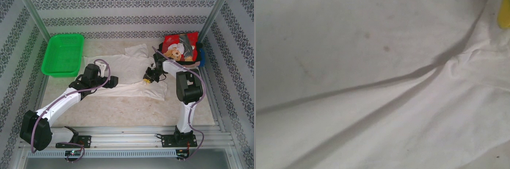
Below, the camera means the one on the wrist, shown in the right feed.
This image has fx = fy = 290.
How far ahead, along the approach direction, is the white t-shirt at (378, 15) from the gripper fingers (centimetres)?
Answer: Approx. 23.0cm.
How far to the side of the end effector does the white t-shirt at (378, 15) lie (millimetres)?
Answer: Estimate: 12mm left.
